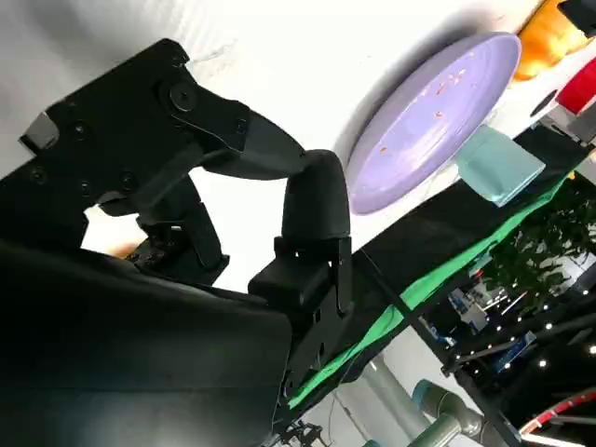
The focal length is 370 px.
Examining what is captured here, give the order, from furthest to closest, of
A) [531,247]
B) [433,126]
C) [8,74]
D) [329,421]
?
[531,247]
[329,421]
[433,126]
[8,74]

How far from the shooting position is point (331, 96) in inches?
9.18

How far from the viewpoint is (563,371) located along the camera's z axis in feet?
14.622

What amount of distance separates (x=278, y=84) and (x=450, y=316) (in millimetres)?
3719

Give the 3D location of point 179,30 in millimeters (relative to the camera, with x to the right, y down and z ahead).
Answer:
(-46, -76, 139)

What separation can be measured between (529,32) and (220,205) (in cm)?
32.5

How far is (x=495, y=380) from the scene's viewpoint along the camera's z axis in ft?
15.784

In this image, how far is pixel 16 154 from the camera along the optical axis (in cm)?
14.0

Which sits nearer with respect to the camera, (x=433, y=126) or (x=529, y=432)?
(x=433, y=126)

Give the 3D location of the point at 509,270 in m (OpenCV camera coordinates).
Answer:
(2.510, 0.517, 4.303)

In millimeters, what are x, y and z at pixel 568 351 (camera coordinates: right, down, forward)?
(3272, 1512, 4374)

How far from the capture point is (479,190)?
491 millimetres

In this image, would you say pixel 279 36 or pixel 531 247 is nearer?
pixel 279 36

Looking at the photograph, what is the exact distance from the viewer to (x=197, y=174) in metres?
0.217

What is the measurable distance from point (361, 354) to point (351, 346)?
20.4 cm

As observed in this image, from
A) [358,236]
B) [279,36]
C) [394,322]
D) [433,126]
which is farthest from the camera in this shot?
[394,322]

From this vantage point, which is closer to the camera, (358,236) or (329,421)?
(358,236)

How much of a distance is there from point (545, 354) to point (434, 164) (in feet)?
17.301

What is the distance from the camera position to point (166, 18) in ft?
0.436

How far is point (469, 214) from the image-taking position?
0.980 m

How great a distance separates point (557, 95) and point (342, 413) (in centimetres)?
137.8

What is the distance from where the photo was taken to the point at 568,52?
34.3cm

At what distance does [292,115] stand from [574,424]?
5.408 meters
